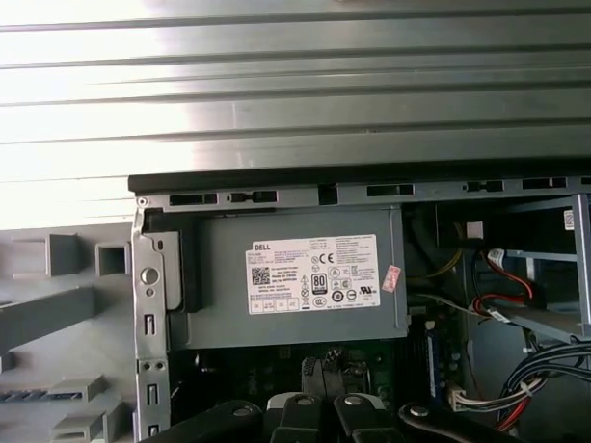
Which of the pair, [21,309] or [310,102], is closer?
[21,309]

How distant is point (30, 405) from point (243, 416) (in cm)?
37.3

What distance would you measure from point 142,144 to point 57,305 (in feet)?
0.552

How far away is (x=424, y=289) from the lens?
36.7 centimetres

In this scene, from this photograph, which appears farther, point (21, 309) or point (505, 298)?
point (505, 298)

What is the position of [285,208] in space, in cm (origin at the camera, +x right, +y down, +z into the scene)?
(-0.5, -0.7, 21.9)

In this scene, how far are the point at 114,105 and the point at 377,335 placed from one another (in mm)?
337

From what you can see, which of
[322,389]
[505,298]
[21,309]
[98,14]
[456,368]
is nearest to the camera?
[322,389]

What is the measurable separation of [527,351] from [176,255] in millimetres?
304

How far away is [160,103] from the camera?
1.266 ft

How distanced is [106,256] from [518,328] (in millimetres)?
404

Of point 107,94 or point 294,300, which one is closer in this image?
point 294,300

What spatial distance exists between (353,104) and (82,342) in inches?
14.02

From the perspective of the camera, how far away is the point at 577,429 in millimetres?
380

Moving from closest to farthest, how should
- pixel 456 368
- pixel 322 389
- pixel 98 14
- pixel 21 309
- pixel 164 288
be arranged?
pixel 322 389, pixel 164 288, pixel 21 309, pixel 456 368, pixel 98 14

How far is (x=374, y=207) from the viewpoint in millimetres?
226

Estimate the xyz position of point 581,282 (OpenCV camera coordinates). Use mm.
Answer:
(171, 37, 225)

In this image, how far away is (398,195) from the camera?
219mm

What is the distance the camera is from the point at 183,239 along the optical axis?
213 mm

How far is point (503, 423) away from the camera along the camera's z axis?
31.3 centimetres

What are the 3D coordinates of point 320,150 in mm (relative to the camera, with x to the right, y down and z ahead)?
(25, -71, 387)

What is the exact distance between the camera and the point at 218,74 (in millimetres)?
388

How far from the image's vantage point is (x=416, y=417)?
105mm
